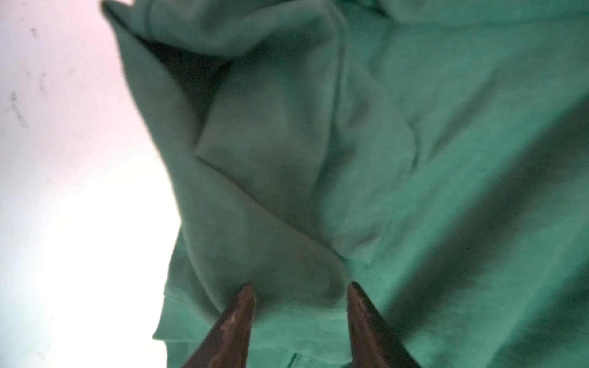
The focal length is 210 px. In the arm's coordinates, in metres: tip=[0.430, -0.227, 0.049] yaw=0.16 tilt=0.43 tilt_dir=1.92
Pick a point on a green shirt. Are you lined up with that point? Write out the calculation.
Green shirt: at (446, 159)
Spot straight below the gripper: (298, 268)
Offset right in the image ≈ 0.075 m
Offset up in the image ≈ 0.060 m
Image right, in the arm's axes = (cos(yaw), sin(yaw)) = (cos(0.16), sin(0.16)) = (0.987, 0.159)
Image up, in the arm's axes = (-sin(yaw), cos(yaw)) = (-0.159, 0.987)
Move = offset right × image right + offset up × image up = 0.075 × (0.987, 0.159) + 0.060 × (-0.159, 0.987) = (0.064, 0.071) m
New position = tip + move = (0.430, -0.227) + (0.064, 0.071) = (0.494, -0.156) m
Length of the move = √(0.064² + 0.071²) = 0.096 m
Lined up (within 0.02 m)? 0.096 ≥ 0.02, so no
